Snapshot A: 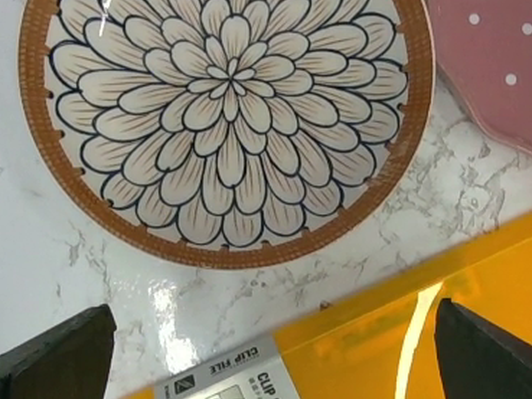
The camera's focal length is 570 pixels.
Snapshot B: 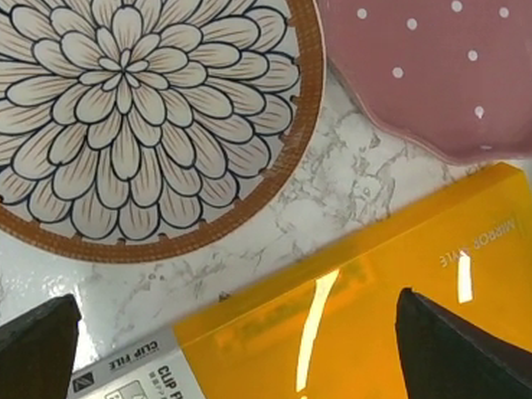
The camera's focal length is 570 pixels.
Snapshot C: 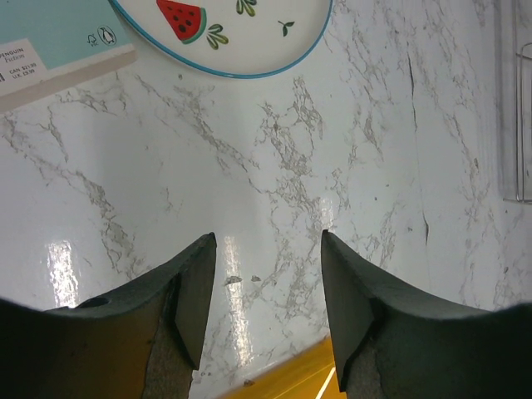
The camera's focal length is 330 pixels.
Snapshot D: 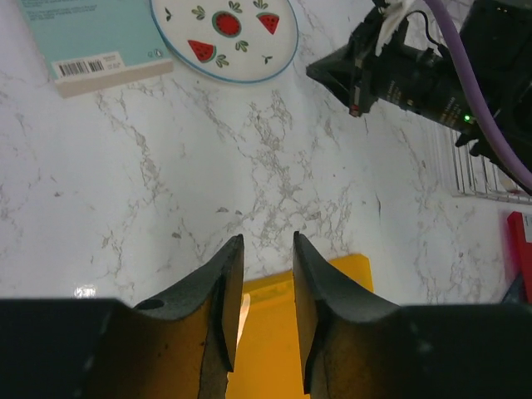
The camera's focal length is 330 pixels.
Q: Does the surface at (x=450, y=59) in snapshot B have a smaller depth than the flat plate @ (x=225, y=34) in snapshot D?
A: yes
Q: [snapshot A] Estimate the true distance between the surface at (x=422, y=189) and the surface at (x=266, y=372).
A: 13.5 centimeters
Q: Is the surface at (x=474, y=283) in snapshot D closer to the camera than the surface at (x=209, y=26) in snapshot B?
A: no
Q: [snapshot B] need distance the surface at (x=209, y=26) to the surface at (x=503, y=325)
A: 24.7 centimeters
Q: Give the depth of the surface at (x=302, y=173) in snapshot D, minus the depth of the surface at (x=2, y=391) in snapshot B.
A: 35.4 centimeters
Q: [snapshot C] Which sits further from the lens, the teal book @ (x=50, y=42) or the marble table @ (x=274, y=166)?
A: the marble table
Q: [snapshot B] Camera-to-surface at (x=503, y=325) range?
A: 34.4 centimeters
